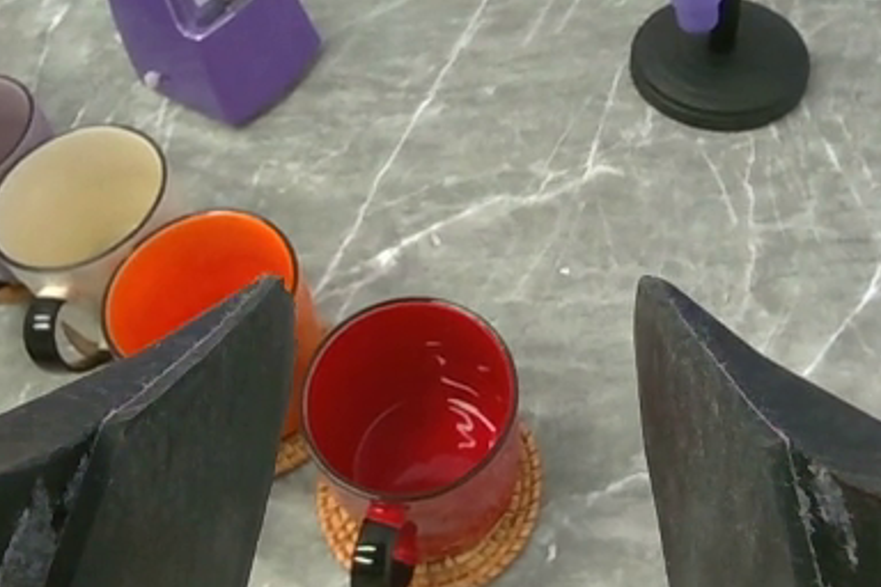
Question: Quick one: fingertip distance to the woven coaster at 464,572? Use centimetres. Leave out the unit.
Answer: 29.2

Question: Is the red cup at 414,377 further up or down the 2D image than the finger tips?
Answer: down

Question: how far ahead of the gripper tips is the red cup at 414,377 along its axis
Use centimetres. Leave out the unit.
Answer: 12.1

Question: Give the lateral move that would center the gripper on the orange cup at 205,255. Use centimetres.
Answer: 13.5 left

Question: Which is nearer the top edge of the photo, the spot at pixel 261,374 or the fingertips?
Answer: the fingertips

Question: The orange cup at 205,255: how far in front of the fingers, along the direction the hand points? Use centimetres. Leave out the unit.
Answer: 17.0

